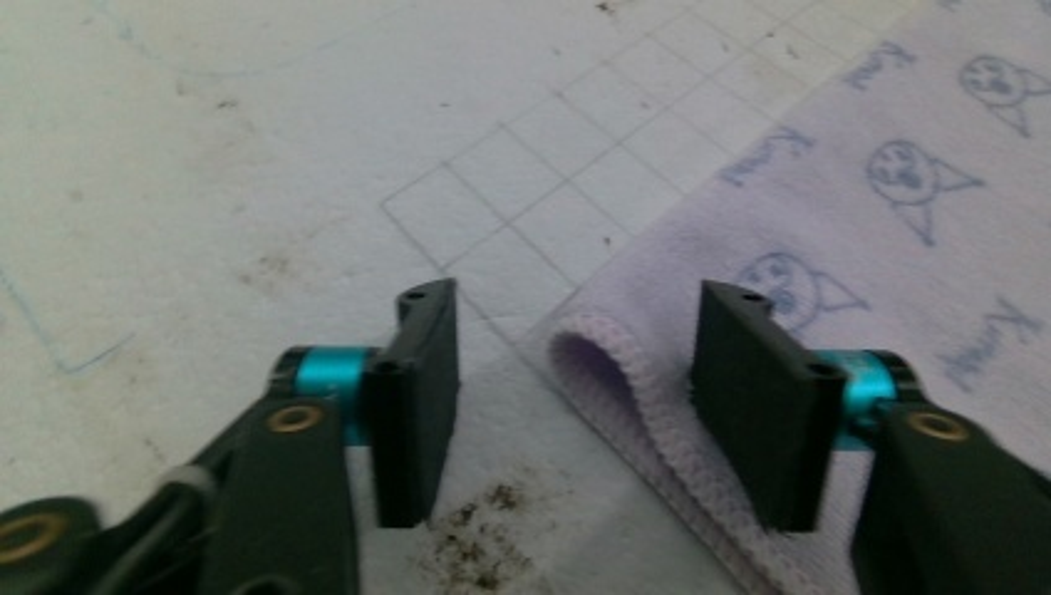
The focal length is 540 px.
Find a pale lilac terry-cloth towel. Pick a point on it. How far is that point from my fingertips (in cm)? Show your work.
Where the fingertips would meet: at (571, 333), depth ≈ 11.4 cm
Pale lilac terry-cloth towel: at (878, 214), depth ≈ 13.5 cm
Forward = object depth - fingertip depth = 13.5 - 11.4 = 2.1 cm
Right of the fingertips ≈ 7.9 cm
Down from the fingertips ≈ -2.8 cm
Total distance = √(forward² + right² + down²) = √(2.1² + 7.9² + (-2.8)²) = 8.6 cm
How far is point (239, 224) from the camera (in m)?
0.12
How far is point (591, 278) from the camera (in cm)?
11.9
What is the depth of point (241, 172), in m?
0.13
